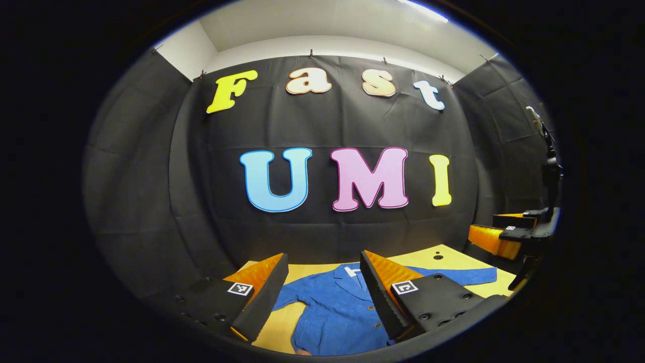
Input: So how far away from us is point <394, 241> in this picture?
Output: approx. 681 millimetres
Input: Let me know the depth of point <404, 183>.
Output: approx. 681 millimetres
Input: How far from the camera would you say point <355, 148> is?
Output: approx. 688 millimetres
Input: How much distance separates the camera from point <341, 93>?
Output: approx. 688 millimetres
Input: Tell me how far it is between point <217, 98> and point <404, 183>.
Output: approx. 1129 millimetres
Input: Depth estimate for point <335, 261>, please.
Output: approx. 706 millimetres
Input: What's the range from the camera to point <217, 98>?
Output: approx. 652 millimetres
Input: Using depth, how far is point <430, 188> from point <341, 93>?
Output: approx. 701 millimetres
